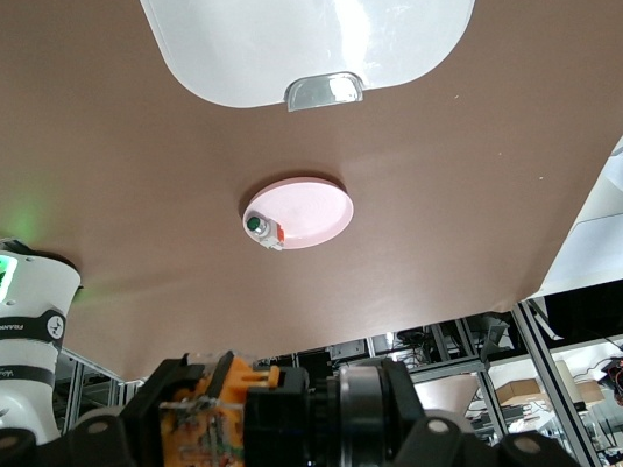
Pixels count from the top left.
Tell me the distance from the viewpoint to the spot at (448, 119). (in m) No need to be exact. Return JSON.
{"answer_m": 0.63}
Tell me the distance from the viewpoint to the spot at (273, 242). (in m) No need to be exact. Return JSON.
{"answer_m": 0.78}
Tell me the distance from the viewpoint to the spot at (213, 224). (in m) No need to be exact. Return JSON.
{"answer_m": 0.76}
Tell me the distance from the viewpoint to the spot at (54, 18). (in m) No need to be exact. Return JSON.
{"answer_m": 0.44}
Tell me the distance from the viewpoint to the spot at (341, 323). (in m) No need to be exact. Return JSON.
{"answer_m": 1.20}
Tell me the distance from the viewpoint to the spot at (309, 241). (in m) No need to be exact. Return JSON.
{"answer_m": 0.81}
